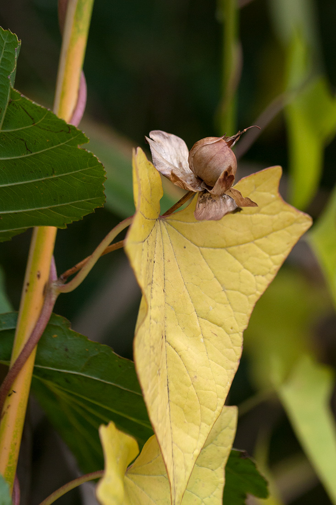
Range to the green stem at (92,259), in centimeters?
14.2 centimeters
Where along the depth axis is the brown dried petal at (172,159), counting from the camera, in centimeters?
14.6 centimeters
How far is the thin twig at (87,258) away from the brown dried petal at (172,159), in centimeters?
2.9 centimeters
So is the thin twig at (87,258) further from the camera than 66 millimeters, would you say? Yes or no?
yes
